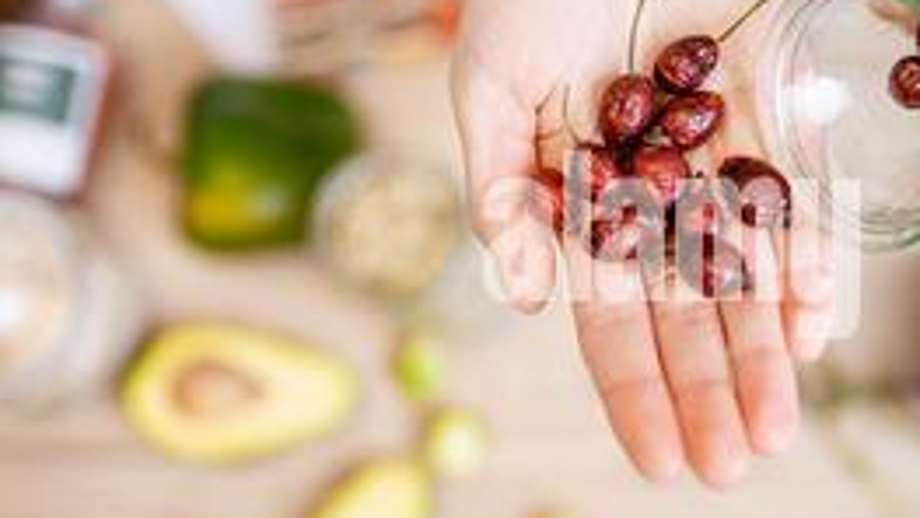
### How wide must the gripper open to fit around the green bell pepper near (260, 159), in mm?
About 90 mm.

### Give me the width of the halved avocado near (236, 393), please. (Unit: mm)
About 62 mm.

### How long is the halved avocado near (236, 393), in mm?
About 111 mm.

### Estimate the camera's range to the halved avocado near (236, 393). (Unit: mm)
About 1061 mm.

